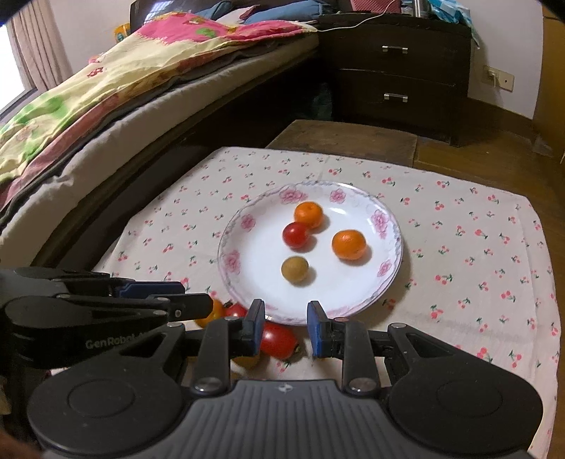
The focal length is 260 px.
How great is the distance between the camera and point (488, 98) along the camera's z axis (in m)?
0.84

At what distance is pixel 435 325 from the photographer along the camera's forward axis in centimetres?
20.5

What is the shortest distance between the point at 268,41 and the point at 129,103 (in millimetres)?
465

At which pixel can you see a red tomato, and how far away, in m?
(296, 235), 0.275 m

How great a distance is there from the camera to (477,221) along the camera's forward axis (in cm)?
26.8

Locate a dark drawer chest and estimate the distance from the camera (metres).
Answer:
(396, 71), 0.740 metres

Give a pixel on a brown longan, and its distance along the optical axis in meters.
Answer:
(294, 269), 0.246 meters

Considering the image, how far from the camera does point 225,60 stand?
48.4 cm

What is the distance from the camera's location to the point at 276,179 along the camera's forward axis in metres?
0.40

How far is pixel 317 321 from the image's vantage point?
10.9 cm

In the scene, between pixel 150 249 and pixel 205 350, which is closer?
pixel 205 350

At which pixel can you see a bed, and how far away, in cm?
(106, 106), 30.7 cm

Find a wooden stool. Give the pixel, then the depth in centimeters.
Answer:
(346,141), 45.8 centimeters

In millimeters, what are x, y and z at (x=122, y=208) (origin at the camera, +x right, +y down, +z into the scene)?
(-261, -59, 361)

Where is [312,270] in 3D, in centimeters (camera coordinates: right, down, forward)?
(2.8, 2.6, 26.6)

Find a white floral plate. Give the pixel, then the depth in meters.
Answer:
(353, 304), 0.215 meters

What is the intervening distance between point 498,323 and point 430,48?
91.0 centimetres

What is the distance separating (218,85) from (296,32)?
1.317ft

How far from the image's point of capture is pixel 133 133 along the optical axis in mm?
344

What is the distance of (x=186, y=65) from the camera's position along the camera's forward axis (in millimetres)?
408

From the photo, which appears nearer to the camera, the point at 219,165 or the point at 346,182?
the point at 346,182

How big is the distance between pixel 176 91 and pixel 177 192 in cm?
19.4

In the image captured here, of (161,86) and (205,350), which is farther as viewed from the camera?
(161,86)
